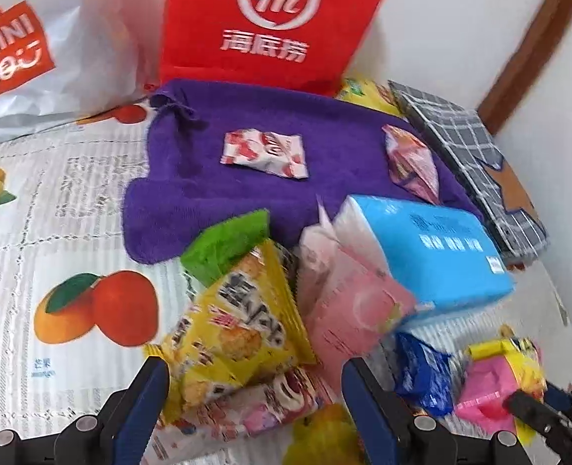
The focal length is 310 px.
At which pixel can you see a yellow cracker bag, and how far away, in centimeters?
[234,331], 12.4 centimeters

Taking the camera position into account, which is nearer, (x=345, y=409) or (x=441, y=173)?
(x=345, y=409)

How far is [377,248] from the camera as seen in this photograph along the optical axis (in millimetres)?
180

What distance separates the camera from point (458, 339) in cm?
22.9

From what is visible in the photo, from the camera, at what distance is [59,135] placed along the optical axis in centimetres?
24.2

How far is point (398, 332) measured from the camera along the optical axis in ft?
0.668

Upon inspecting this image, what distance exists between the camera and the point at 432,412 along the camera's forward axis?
0.157 meters

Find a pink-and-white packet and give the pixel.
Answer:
[251, 410]

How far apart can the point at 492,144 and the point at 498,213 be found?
26.5 cm

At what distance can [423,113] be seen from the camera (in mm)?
402

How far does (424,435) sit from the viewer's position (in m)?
0.061

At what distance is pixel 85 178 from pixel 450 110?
59.0 centimetres

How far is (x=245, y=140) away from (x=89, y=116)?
7.26 inches

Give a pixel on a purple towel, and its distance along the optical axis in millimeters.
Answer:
[211,196], 205 millimeters

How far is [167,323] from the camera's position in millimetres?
165

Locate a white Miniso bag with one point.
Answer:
[12,51]

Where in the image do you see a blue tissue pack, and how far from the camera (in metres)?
(436, 251), 0.192 metres

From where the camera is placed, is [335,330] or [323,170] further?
[323,170]

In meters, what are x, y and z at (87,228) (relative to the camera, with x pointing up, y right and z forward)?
(0.008, -0.141, 0.188)

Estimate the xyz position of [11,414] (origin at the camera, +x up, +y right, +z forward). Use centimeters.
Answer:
(-9.3, -15.0, 9.3)

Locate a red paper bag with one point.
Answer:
(271,11)

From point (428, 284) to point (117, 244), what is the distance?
0.673 feet
